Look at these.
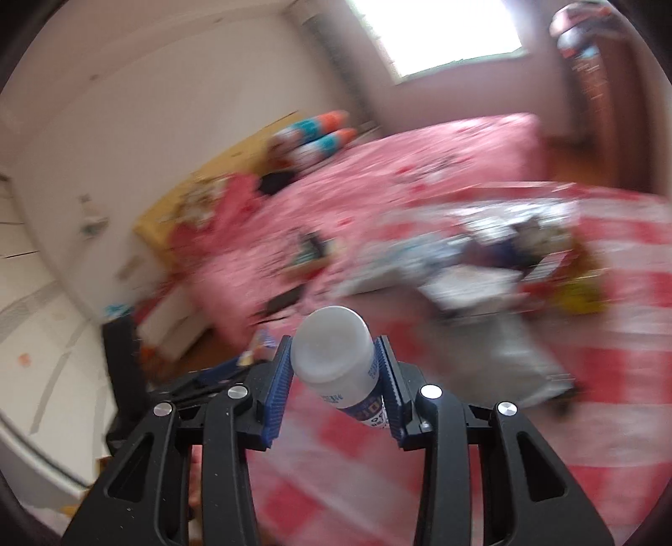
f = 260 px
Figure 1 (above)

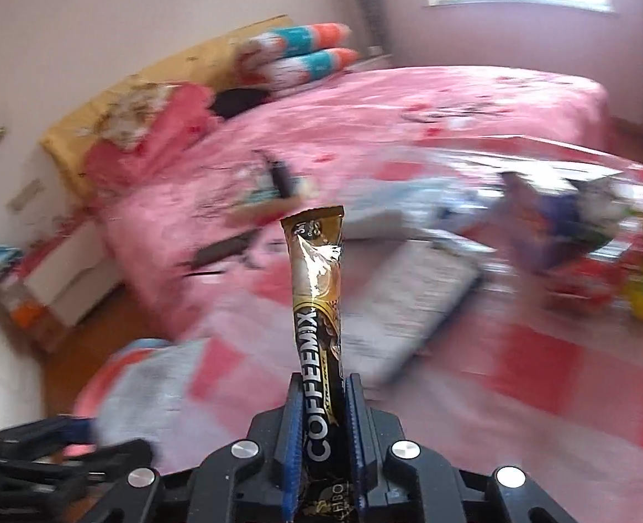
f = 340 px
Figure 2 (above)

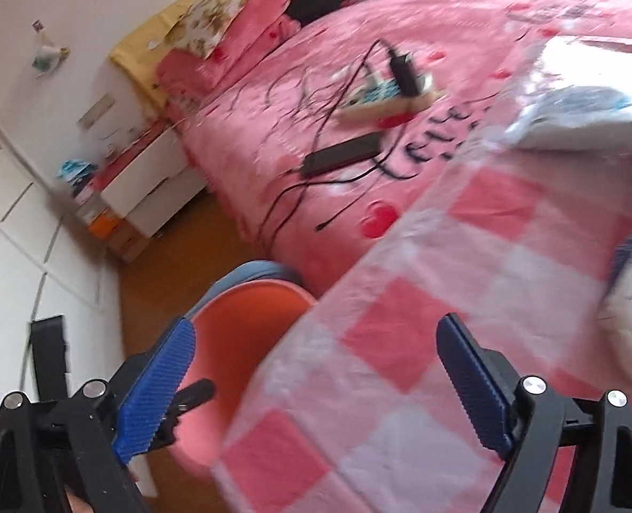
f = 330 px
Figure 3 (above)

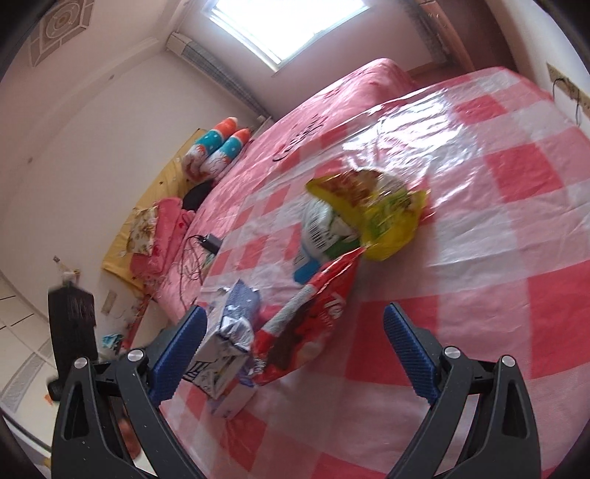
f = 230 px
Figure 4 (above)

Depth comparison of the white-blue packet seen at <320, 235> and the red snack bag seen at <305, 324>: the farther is the white-blue packet.
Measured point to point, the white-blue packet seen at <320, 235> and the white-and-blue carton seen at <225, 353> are 11 cm apart.
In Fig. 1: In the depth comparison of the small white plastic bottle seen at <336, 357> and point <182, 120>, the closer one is the small white plastic bottle seen at <336, 357>.
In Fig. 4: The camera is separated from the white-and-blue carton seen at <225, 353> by 14 cm.
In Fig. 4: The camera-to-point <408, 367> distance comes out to 8 cm.
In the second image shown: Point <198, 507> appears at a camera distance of 5 cm.
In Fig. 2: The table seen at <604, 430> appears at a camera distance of 12 cm.
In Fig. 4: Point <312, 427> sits 12 cm from the camera.
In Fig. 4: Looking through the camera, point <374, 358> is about 12 cm away.
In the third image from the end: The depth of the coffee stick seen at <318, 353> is 11 cm.
